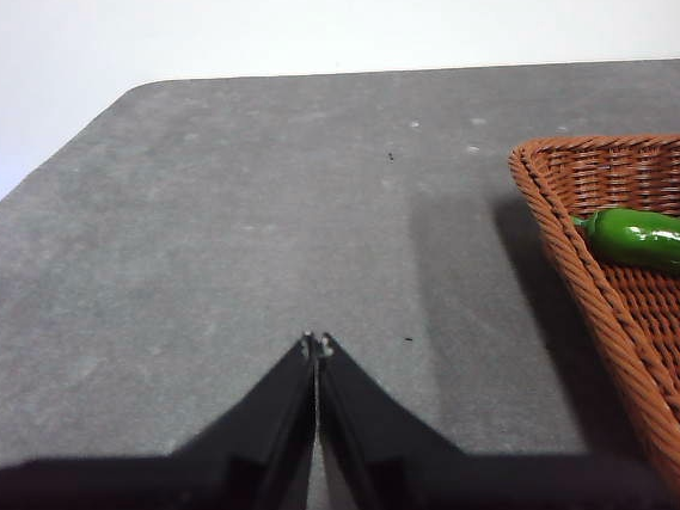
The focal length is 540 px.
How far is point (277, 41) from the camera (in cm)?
71.3
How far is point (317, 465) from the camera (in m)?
0.236
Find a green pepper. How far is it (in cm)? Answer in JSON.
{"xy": [624, 235], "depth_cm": 30.7}
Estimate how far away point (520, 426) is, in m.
0.247
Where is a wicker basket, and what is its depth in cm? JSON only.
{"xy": [648, 351], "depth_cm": 19.8}
